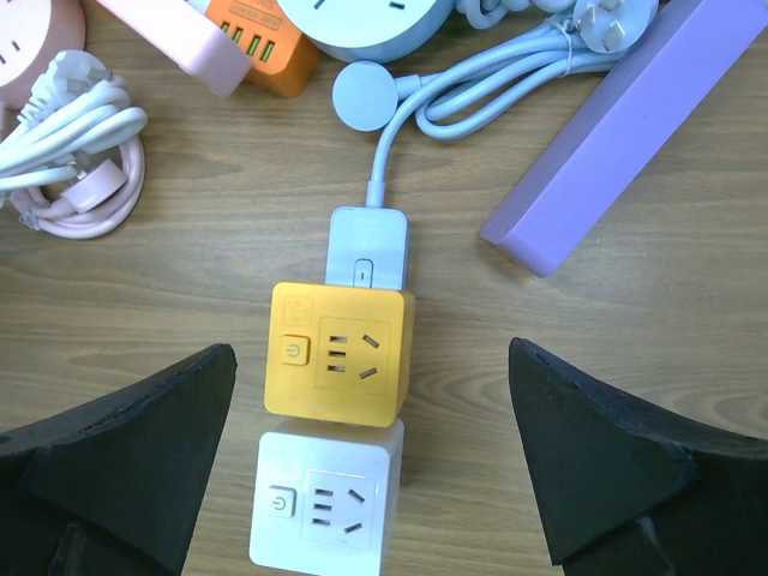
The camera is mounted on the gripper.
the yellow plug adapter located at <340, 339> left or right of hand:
Left
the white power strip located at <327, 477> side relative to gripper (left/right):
Left
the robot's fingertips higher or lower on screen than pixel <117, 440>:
Higher
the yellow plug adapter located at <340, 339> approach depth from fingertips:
3 centimeters
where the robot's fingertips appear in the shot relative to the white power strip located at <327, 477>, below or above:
Above
